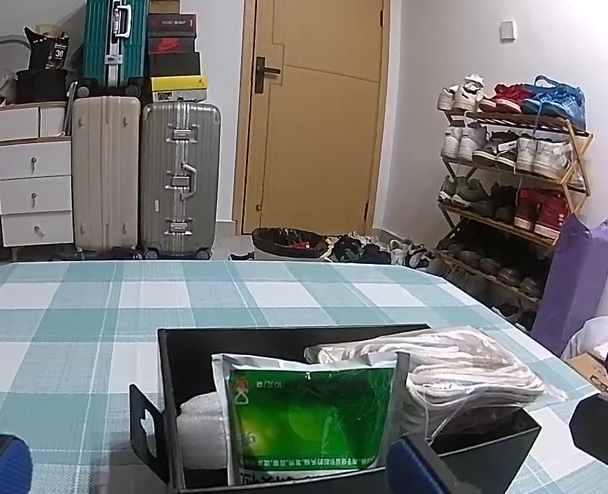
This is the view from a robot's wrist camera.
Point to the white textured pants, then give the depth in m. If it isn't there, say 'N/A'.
N/A
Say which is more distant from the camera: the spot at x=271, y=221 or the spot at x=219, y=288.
the spot at x=271, y=221
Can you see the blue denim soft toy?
no
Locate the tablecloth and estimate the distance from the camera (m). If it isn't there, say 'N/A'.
x=48, y=353, 0.3 meters
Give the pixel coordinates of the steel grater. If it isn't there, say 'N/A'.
N/A
